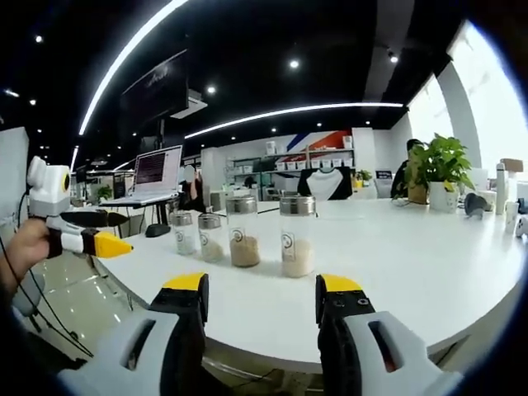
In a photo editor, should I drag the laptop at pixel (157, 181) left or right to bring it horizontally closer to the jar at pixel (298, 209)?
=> right
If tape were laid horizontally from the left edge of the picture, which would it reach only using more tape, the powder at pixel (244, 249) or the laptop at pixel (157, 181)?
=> the powder
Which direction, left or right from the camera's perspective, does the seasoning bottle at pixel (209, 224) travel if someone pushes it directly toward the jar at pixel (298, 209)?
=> right
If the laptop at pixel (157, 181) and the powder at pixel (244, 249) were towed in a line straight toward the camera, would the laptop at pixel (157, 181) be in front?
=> no
